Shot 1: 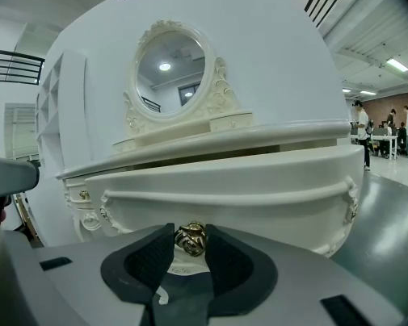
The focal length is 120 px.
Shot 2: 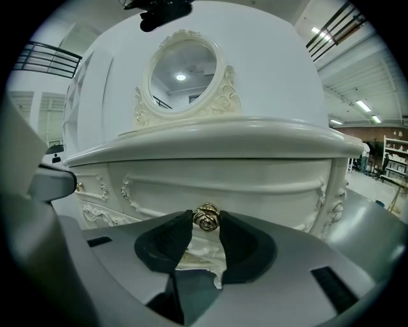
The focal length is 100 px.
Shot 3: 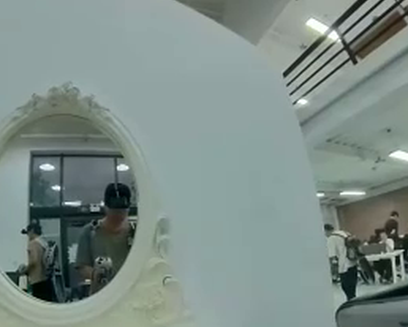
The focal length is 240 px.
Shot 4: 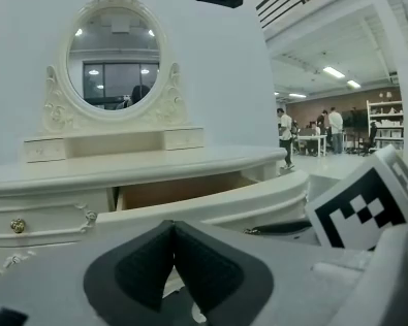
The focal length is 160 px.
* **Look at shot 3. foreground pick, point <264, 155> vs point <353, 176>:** point <264, 155>
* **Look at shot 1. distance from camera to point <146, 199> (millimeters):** 111
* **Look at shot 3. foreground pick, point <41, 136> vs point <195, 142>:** point <41, 136>
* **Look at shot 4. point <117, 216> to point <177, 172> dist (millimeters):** 152
